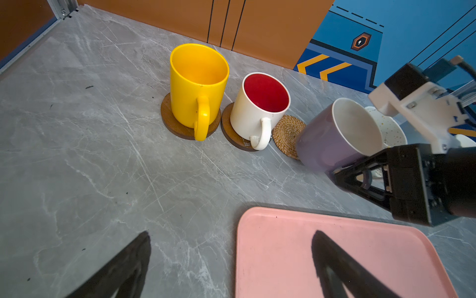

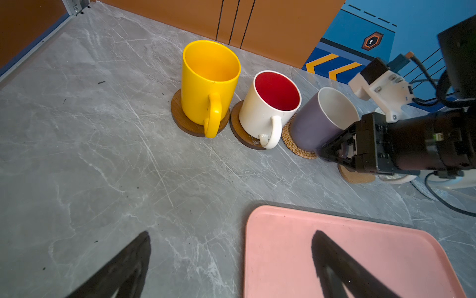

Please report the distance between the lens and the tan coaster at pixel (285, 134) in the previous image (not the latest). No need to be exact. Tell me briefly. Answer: Somewhere near 36cm.
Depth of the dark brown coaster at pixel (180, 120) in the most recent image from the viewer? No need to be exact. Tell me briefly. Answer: Somewhere near 29cm.
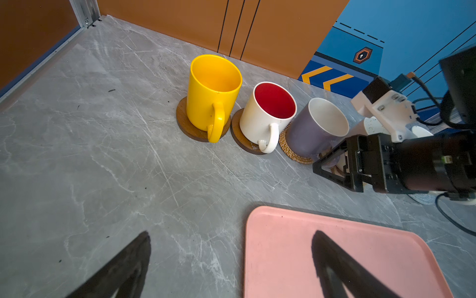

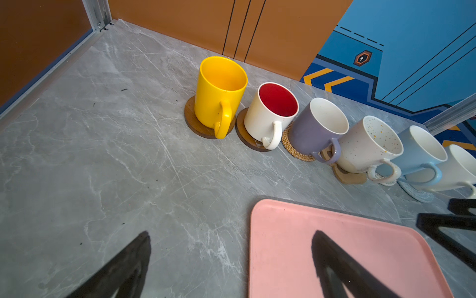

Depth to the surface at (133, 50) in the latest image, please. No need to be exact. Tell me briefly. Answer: Estimated at 40cm.
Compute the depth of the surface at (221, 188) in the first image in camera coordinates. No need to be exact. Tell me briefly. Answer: Close to 27cm.
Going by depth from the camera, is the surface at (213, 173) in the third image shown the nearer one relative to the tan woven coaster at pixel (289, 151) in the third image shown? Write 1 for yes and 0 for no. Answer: 1
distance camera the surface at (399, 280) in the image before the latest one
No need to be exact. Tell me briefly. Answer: It's 29cm away.
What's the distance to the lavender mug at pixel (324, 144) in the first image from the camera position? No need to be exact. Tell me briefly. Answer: The depth is 24cm.
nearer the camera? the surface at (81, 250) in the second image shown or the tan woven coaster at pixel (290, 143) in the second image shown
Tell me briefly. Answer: the surface at (81, 250) in the second image shown
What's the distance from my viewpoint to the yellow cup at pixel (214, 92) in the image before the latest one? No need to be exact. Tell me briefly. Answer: The depth is 23cm.
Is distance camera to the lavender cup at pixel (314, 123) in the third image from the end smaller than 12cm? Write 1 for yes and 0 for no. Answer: 0
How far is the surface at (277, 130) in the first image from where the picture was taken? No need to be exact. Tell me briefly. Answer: Approximately 36cm.
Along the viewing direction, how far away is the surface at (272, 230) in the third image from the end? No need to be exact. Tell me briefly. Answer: Looks like 25cm.
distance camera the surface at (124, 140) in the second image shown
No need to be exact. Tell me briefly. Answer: Somewhere near 26cm.
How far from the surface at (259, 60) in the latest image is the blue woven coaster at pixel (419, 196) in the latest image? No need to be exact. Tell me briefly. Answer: It's about 54cm.
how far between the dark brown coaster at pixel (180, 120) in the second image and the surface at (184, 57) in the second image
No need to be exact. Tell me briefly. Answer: Approximately 10cm.
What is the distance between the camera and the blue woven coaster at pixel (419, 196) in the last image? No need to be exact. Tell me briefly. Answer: Looks like 42cm.
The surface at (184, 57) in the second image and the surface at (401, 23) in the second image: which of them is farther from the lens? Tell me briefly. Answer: The surface at (401, 23) in the second image is farther.
